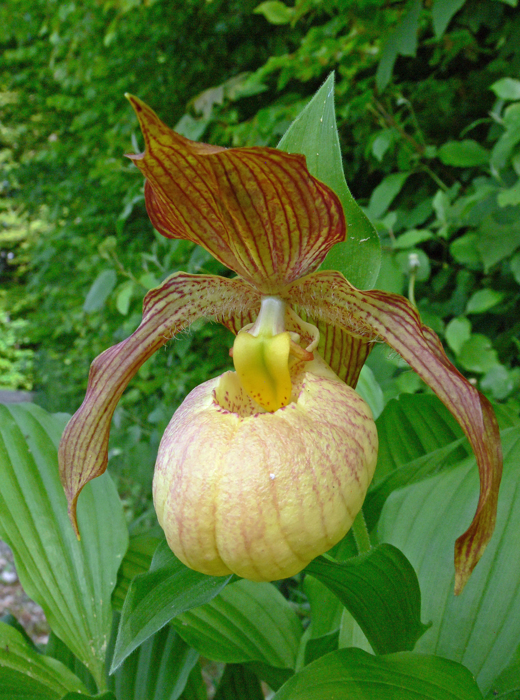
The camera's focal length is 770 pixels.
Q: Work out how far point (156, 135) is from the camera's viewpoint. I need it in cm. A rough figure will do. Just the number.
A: 14
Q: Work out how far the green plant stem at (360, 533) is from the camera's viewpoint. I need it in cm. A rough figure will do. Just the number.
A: 17
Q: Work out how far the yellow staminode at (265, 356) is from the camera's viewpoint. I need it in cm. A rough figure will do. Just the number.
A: 17
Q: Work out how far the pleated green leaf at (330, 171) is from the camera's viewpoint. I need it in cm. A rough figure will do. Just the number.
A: 17
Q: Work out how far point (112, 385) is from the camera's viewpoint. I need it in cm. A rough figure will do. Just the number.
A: 17
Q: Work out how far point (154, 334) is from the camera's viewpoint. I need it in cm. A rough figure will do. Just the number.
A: 18
